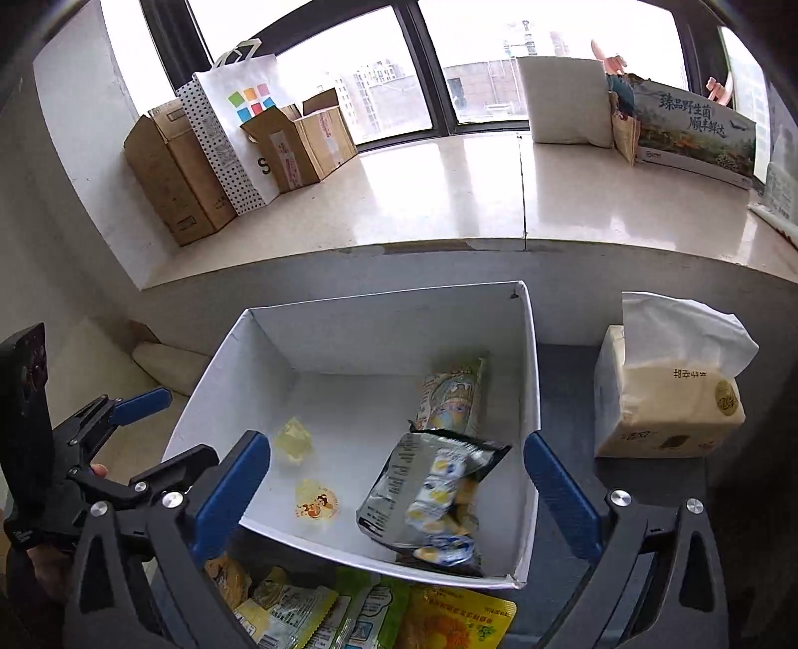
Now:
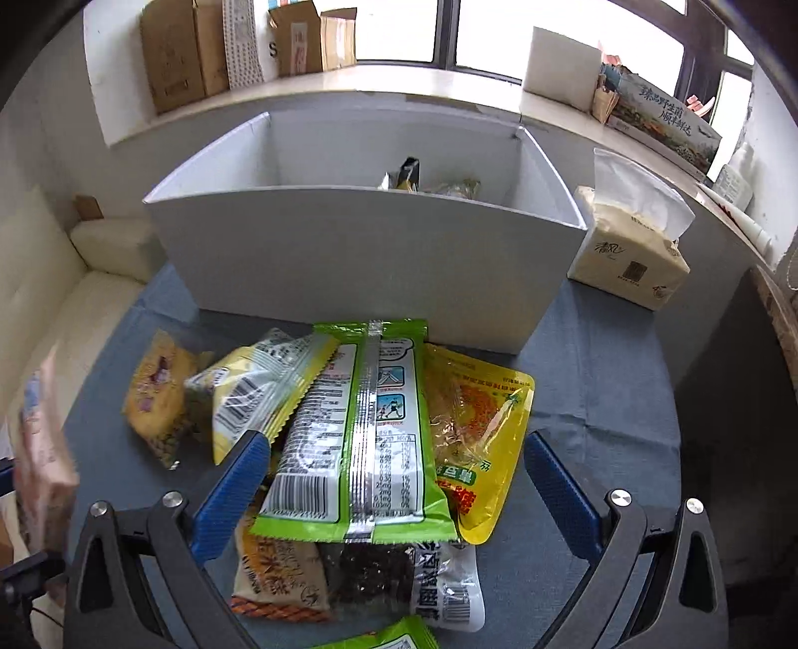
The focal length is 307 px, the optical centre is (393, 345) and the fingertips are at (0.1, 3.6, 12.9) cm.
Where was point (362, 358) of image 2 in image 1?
[349, 612]
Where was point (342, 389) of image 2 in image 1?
[330, 635]
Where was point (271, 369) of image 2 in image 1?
[282, 629]
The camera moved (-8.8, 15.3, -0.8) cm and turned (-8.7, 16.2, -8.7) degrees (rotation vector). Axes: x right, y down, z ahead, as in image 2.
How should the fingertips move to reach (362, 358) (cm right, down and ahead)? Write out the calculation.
Same point in image 1: (349, 612)
Lens distortion: too large to triangulate
Depth by eye ≈ 17.6 cm
Right of the camera = (x - centre x) · depth / focal length = (362 - 393) · 17.6 / 307 = -1.8 cm
Down from the camera = (y - centre y) · depth / focal length = (358 - 345) · 17.6 / 307 = 0.7 cm
Offset = (right, down, depth) - fingertips = (-1.8, 0.7, 17.6) - (0.1, 3.6, 12.9) = (-1.9, -2.9, 4.7) cm
Would the fingertips close on that exact spot? no
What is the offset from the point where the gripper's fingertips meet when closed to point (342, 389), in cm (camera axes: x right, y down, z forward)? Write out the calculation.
Same point in image 1: (330, 635)
Lens distortion: too large to triangulate
Depth by eye ≈ 15.2 cm
Right of the camera = (x - centre x) · depth / focal length = (342 - 393) · 15.2 / 307 = -2.5 cm
Down from the camera = (y - centre y) · depth / focal length = (389 - 345) · 15.2 / 307 = 2.2 cm
Offset = (right, down, depth) - fingertips = (-2.5, 2.2, 15.2) - (0.1, 3.6, 12.9) = (-2.6, -1.4, 2.3) cm
Would the fingertips close on that exact spot? no
